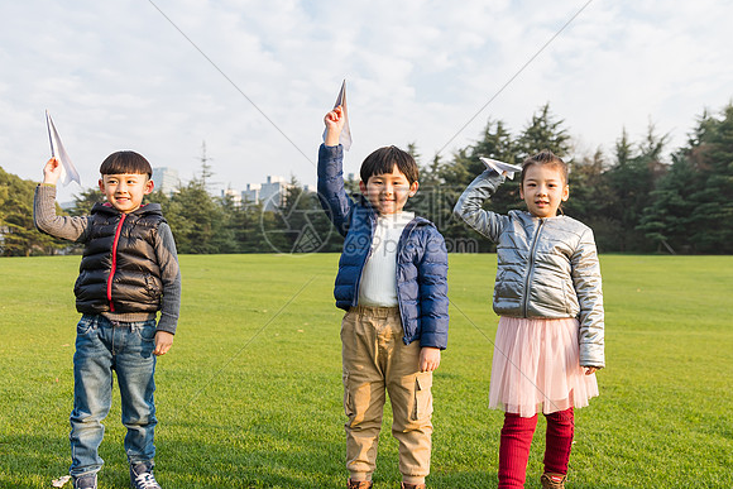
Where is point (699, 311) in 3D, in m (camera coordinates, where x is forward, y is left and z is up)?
(13.00, -7.45, -1.49)

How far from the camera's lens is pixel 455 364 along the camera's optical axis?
7126 mm

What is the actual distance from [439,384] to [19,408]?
3.67 m

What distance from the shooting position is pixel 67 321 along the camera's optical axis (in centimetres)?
954

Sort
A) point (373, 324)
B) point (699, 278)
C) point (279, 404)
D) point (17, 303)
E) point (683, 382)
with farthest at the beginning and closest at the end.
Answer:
point (699, 278)
point (17, 303)
point (683, 382)
point (279, 404)
point (373, 324)

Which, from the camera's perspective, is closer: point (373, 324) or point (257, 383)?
point (373, 324)

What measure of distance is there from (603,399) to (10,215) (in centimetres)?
4704

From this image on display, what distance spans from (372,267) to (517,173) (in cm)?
103

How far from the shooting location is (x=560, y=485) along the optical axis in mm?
3156

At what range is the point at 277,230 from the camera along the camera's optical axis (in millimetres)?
45041

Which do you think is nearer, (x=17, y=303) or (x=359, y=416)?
(x=359, y=416)

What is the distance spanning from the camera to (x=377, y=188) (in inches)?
120

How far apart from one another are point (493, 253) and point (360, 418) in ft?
109

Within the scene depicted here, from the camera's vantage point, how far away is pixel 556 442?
10.3 ft

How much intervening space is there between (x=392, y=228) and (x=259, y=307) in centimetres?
956

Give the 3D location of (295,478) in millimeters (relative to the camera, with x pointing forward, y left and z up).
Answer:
(3428, 412, -1352)

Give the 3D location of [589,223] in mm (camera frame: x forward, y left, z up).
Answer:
(41268, -15908, 1551)

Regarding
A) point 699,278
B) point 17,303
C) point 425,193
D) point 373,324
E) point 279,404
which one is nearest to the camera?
point 373,324

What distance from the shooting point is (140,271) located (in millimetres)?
3089

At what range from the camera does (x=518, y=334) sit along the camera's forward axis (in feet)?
10.0

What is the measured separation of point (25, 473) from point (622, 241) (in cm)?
4376

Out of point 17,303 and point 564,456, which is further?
point 17,303

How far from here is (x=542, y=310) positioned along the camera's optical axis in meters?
2.99
